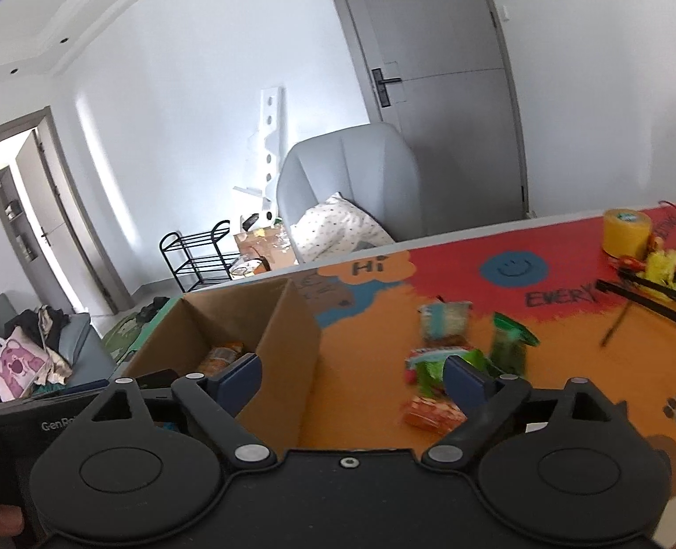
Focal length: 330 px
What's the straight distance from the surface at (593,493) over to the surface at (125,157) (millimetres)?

about 2772 millimetres

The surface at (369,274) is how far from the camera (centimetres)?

about 49.1 centimetres

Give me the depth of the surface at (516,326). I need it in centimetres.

about 25.6 centimetres

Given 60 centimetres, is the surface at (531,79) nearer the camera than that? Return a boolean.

false

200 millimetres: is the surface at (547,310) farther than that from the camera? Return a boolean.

true

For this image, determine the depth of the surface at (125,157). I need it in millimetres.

about 2031 millimetres

